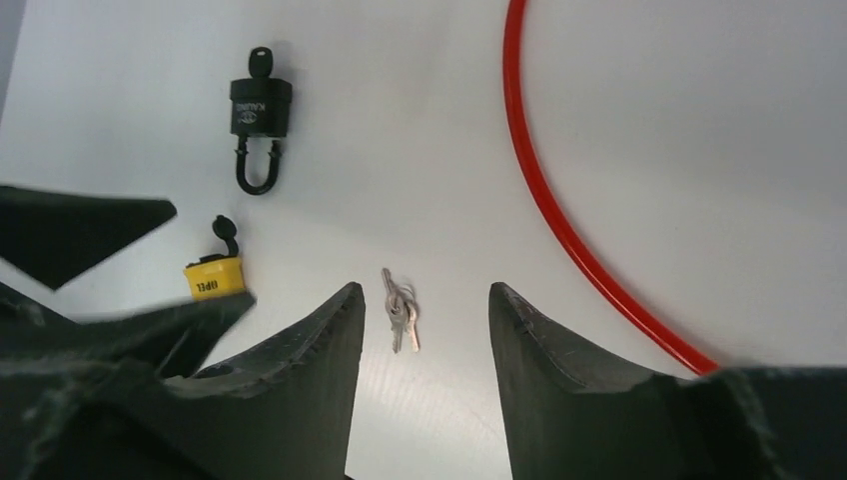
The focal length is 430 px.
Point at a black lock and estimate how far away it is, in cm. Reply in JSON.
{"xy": [260, 94], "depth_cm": 36.9}
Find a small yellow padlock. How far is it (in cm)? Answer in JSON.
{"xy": [216, 277], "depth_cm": 38.0}
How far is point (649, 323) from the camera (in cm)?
27.8
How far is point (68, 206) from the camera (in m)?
0.224
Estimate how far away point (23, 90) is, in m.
0.524
